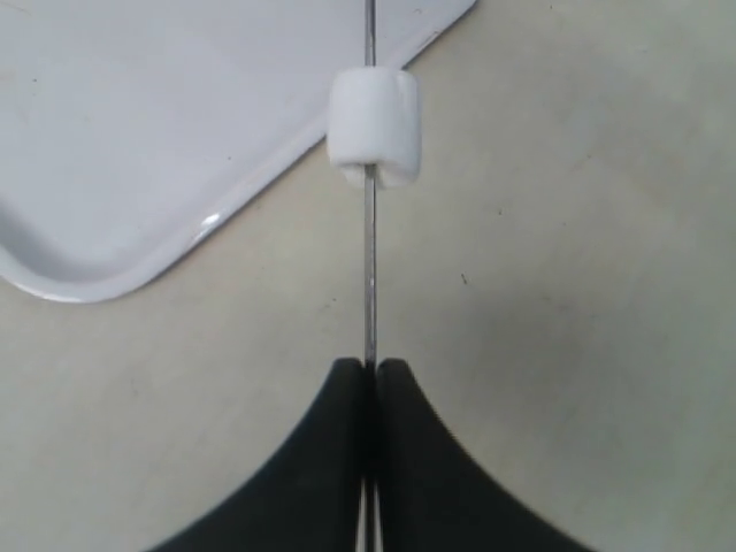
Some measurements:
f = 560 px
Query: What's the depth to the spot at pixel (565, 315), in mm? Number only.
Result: 239
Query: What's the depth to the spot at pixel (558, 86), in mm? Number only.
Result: 288
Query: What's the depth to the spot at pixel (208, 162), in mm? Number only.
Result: 218
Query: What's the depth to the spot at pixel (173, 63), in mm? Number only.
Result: 228
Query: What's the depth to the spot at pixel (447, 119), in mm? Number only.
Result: 260
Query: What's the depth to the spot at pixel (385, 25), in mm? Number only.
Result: 269
